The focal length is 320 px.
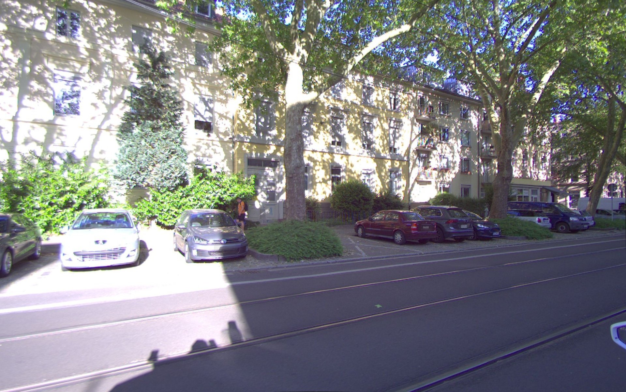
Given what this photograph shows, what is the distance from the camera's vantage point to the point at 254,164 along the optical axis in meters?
26.2

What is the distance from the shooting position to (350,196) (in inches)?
858

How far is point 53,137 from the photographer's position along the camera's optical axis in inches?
651

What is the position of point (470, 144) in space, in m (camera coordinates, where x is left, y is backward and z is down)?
(-16.90, -35.00, -5.58)

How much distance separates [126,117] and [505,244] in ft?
60.4

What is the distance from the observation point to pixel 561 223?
811 inches

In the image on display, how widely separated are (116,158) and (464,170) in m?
31.9

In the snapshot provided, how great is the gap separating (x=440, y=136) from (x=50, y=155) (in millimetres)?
31140

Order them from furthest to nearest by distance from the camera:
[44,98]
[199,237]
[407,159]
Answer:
[407,159] → [44,98] → [199,237]

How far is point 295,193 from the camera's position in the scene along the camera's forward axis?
1177 centimetres

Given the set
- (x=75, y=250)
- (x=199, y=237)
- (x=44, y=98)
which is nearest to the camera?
(x=75, y=250)

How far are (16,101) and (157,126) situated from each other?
7.26 m

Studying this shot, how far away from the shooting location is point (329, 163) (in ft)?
83.2

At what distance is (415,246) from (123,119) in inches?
569

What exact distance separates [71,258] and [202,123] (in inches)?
777

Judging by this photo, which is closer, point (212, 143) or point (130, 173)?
point (130, 173)

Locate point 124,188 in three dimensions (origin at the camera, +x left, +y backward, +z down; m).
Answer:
(10.78, -18.13, -0.52)

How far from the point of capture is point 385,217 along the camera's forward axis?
14.7 meters

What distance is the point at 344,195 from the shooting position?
861 inches

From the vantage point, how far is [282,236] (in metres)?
10.2

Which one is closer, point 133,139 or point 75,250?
point 75,250

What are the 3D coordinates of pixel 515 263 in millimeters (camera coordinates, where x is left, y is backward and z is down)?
(-5163, -8265, 1598)
